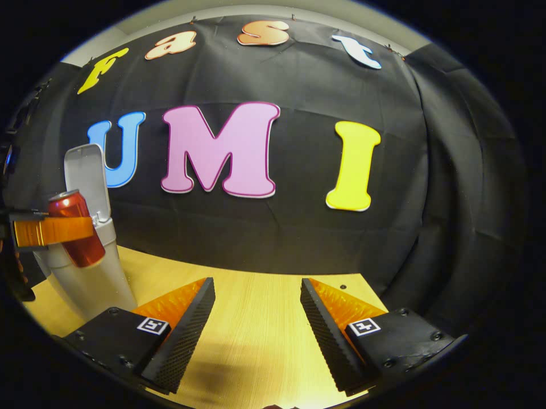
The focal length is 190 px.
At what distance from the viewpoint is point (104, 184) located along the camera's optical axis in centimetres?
25.2

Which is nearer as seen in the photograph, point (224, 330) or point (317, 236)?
point (224, 330)

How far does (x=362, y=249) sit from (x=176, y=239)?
70.5cm

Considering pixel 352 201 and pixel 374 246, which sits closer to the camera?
pixel 352 201

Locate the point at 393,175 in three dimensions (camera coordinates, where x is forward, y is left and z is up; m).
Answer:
(0.549, -0.441, 0.121)

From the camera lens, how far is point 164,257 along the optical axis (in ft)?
2.043

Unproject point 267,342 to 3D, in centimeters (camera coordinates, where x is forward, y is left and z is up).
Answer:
(31.2, 0.1, -37.3)

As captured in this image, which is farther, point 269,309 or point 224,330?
point 269,309

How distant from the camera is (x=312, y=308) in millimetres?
106

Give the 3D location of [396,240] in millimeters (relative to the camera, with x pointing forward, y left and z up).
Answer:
(630, -535, -163)

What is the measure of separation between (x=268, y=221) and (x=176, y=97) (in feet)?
1.853

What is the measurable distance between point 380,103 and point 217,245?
850mm

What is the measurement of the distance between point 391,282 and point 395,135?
0.783 meters

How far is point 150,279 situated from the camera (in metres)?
0.469

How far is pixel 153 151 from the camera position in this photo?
471 millimetres

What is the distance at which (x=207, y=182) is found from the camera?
51.1 cm

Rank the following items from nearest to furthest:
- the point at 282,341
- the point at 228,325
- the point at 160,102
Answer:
the point at 282,341 < the point at 228,325 < the point at 160,102

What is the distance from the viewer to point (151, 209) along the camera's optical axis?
1.751 feet

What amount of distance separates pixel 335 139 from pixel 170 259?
787 millimetres

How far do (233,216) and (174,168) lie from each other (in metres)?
0.255

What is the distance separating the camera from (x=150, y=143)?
0.461 metres

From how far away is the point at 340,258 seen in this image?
63.4 cm

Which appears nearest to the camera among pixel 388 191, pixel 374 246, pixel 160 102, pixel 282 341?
pixel 282 341
